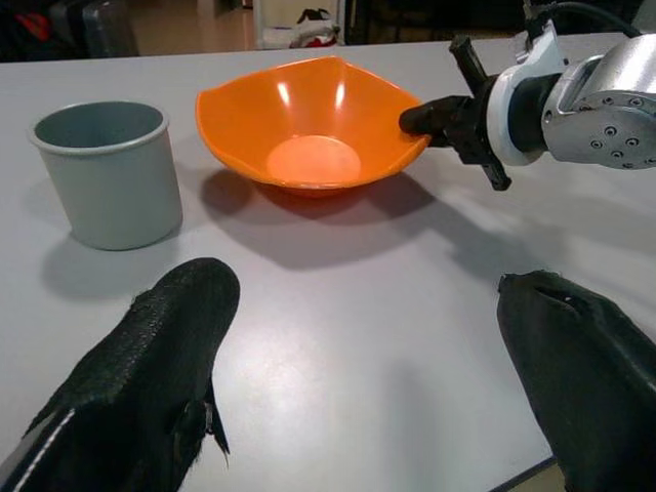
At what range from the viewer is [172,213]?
0.30m

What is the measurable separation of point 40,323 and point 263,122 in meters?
0.25

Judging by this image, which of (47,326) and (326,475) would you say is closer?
(326,475)

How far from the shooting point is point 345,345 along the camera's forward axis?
0.794ft

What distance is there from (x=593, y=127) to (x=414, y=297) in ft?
0.46

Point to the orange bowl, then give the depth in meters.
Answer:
[309, 124], 0.418 meters

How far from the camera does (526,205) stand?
14.45 inches

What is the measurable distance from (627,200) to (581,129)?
20.6cm

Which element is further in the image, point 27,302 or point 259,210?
point 259,210

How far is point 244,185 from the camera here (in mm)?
364

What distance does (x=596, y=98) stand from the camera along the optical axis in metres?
0.22

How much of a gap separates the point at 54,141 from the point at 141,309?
266 millimetres

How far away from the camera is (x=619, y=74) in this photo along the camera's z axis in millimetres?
210

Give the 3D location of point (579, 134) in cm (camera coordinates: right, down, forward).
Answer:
(13.9, -6.4, 23.3)

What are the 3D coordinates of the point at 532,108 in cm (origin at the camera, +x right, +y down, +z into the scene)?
(12.2, -8.6, 25.3)

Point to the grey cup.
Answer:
(107,168)

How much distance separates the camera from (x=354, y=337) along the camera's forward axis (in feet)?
0.81

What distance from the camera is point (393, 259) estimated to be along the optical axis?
30.2 centimetres
